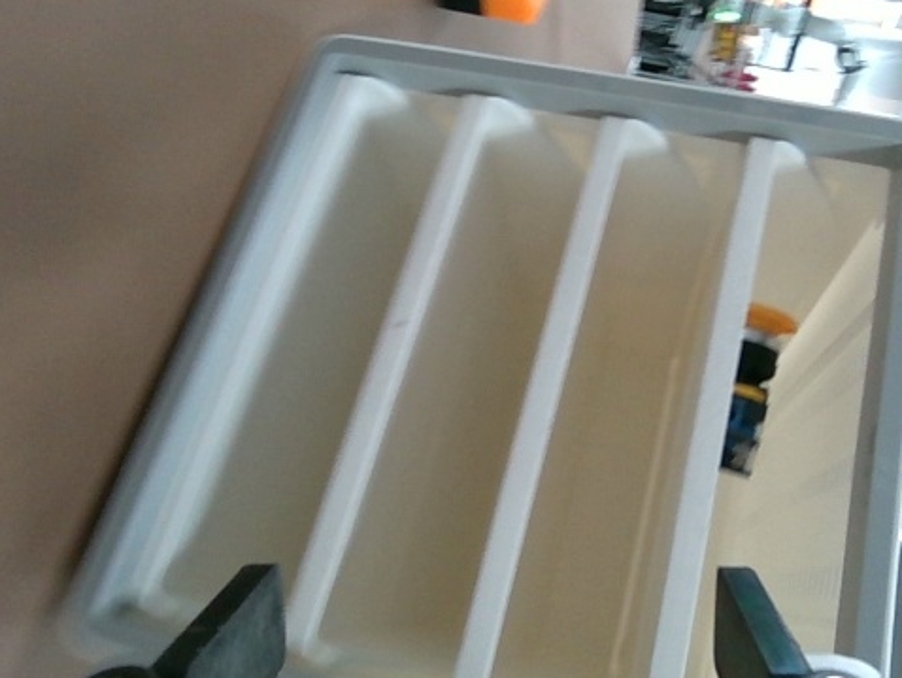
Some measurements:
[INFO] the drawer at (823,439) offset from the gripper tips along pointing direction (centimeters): 21
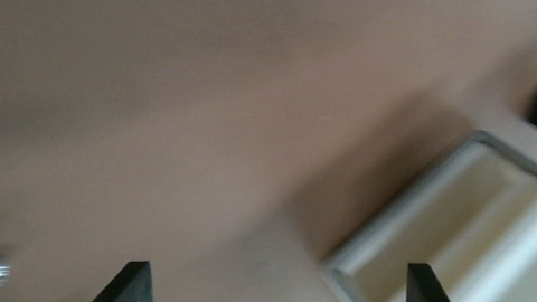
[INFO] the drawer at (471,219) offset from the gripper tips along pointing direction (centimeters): 38
